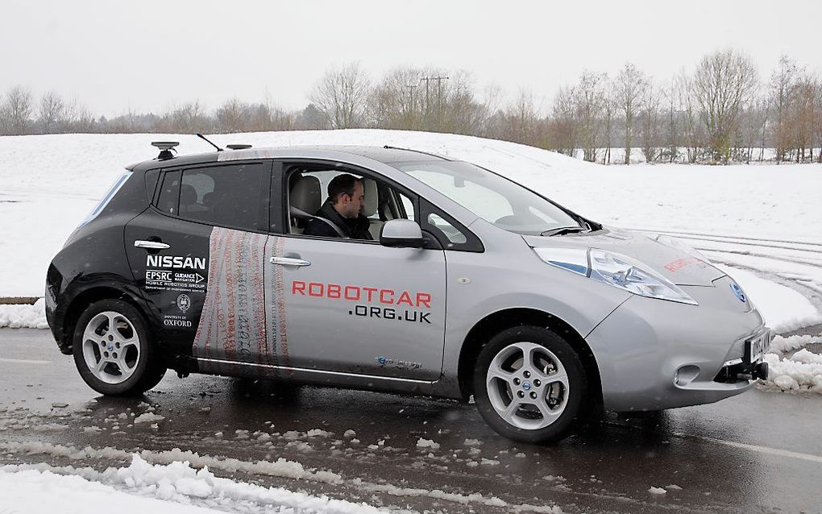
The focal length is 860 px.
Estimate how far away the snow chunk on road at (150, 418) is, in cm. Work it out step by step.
Edge pixels: (134, 419), (163, 416)
True size ≈ 19.5 cm
Size in pixels = sqrt((163 - 134)^2 + (419 - 416)^2) = 29 px
Distance from the camera = focal length * true size / size in pixels = 860 * 19.5 / 29 = 578.3 cm
